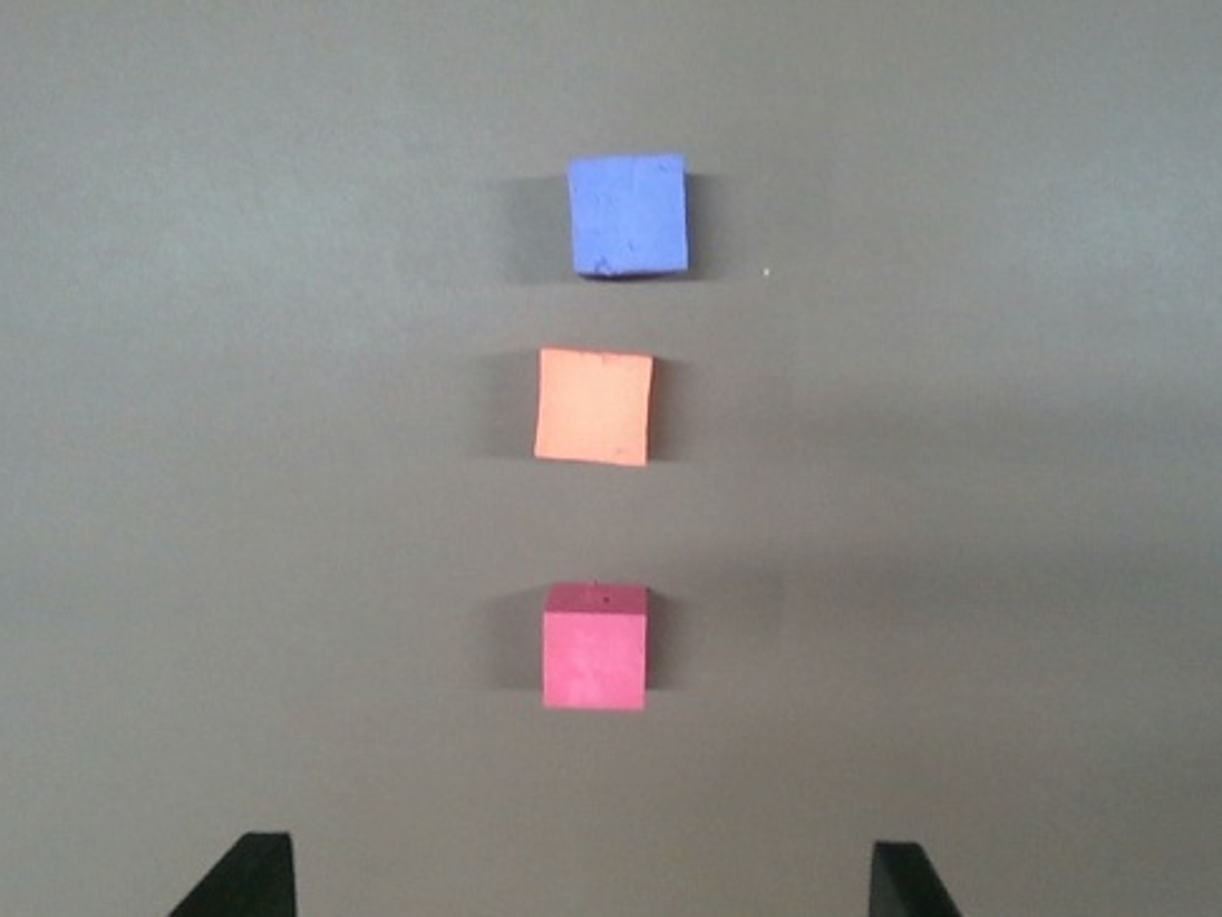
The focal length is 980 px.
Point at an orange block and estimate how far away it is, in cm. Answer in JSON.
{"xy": [595, 404], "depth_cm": 54.0}
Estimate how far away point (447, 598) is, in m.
0.625
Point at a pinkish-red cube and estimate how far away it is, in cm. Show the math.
Location: (595, 651)
Edge pixels: (595, 585), (595, 709)
Apparent size = 709 - 585 = 124 px
Real size ≈ 7.5 cm
Distance from the camera = focal length × real size / apparent size = 980 × 7.5 / 124 = 59.3 cm
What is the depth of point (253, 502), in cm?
61.0
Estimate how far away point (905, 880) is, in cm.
13.6
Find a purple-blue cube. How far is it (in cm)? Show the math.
Location: (628, 215)
Edge pixels: (626, 154), (631, 275)
Apparent size = √((631 - 626)² + (275 - 154)²) = 121 px
Real size ≈ 6.2 cm
Distance from the camera = focal length × real size / apparent size = 980 × 6.2 / 121 = 50.2 cm
